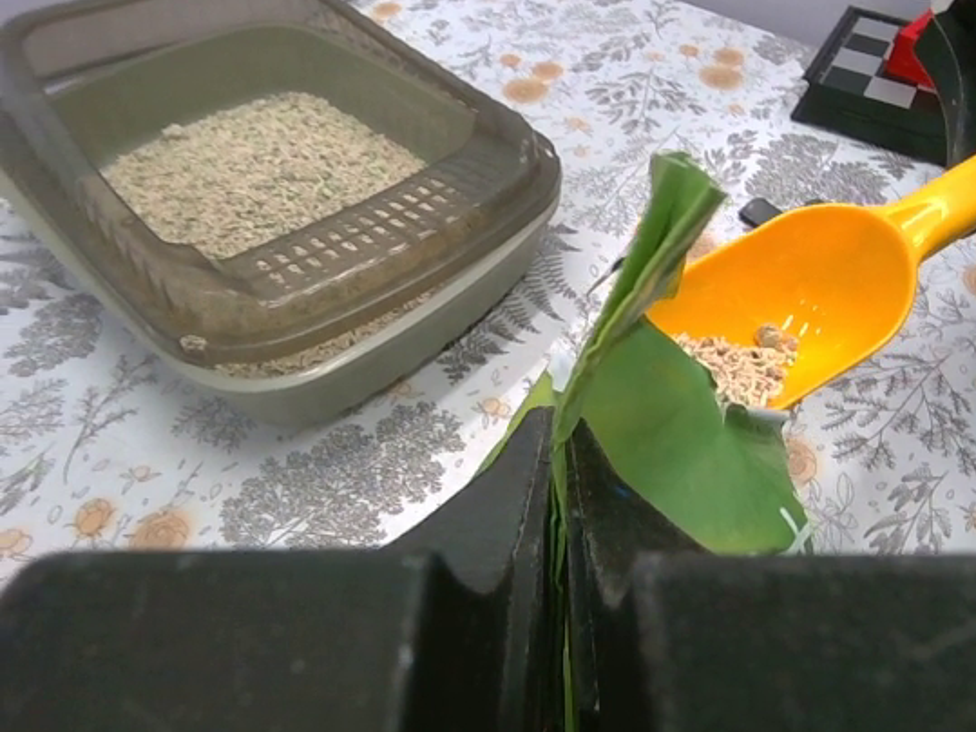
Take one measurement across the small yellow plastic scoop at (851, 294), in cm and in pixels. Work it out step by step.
Physical size ~ 5.6 cm
Edges: (798, 208), (883, 345)
Size in the image = sqrt((883 - 798)**2 + (345 - 208)**2) = 161 px
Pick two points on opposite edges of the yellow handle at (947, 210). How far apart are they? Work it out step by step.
Physical size ~ 2.2 cm
Edges: (931, 182), (962, 236)
Size in the image = sqrt((962 - 931)**2 + (236 - 182)**2) = 62 px
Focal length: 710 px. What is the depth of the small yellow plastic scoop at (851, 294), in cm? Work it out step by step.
Distance = focal length * physical size / size in the image = 710 * 5.6 / 161 = 24.7 cm
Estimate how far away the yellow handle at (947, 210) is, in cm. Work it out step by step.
Distance = focal length * physical size / size in the image = 710 * 2.2 / 62 = 25.2 cm
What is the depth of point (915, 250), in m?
0.244
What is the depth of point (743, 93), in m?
0.639
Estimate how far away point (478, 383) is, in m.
0.422
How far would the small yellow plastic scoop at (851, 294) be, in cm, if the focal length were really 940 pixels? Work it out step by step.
Distance = focal length * physical size / size in the image = 940 * 5.6 / 161 = 32.7 cm
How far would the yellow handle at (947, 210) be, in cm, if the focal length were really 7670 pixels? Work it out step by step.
Distance = focal length * physical size / size in the image = 7670 * 2.2 / 62 = 272.2 cm
